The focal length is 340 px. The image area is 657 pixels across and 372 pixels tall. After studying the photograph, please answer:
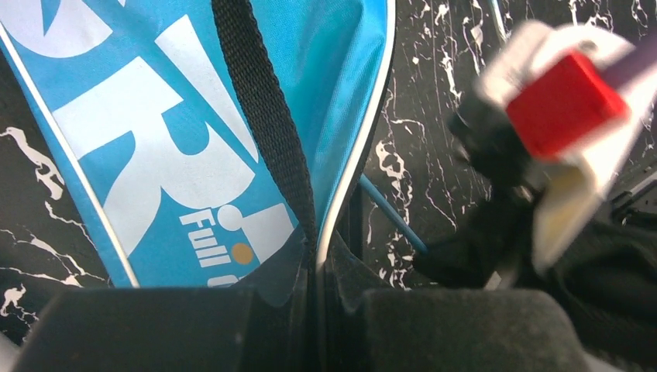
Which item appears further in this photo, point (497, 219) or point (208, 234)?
point (208, 234)

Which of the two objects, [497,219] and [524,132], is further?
[497,219]

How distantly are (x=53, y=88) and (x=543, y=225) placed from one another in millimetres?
284

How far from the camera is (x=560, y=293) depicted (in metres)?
0.130

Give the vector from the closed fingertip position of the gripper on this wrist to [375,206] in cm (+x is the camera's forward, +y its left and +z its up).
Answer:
(17.5, -5.3, 0.1)

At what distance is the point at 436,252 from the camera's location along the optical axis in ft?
0.705

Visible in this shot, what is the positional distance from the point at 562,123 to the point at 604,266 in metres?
0.071

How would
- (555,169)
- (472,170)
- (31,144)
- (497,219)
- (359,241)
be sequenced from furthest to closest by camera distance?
1. (472,170)
2. (359,241)
3. (31,144)
4. (497,219)
5. (555,169)

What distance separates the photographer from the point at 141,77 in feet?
0.745

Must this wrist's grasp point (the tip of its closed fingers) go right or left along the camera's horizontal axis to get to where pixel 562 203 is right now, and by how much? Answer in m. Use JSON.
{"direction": "right", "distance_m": 0.092}

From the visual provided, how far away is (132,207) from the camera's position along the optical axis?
0.235 m

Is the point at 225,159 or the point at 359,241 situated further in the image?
the point at 359,241

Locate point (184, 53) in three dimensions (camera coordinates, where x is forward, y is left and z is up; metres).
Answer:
(0.230, 0.095, 0.094)

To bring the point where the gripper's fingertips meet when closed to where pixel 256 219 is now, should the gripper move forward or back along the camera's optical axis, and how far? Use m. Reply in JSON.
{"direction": "forward", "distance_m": 0.097}

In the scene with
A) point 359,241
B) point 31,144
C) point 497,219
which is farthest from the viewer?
point 359,241

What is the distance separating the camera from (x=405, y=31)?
0.307 m

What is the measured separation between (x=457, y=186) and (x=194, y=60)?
10.98 inches

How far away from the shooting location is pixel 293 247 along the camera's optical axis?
109 mm

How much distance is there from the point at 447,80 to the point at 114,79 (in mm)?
287

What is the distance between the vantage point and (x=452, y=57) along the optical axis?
33.0cm

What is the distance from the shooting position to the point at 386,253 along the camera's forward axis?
338 mm

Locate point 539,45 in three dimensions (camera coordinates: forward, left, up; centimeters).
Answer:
(10.4, -6.8, 4.5)

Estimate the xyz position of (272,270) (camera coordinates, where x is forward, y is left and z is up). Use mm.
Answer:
(90, 13, -21)

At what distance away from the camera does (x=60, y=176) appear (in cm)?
22.8

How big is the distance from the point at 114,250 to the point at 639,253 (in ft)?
0.950

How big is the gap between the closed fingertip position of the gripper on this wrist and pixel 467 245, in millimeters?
82

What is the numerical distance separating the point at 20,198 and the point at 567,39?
0.307 m
